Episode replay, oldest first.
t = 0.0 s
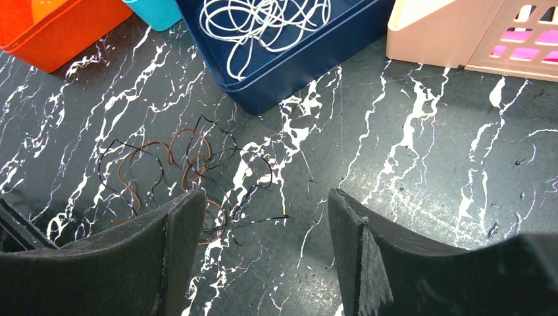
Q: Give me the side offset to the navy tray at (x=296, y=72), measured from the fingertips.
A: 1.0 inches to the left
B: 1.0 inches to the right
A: B
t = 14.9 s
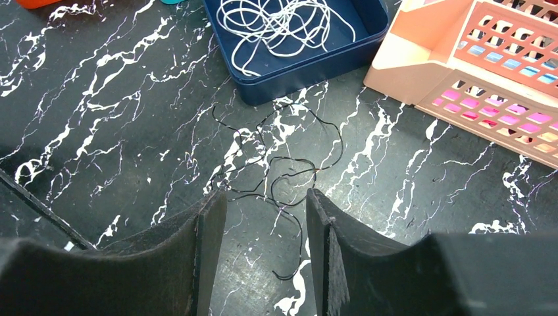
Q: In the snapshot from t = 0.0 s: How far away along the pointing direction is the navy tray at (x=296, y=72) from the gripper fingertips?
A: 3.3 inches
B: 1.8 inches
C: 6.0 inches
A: C
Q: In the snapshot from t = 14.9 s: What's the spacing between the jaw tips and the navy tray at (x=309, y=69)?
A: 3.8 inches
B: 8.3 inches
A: B
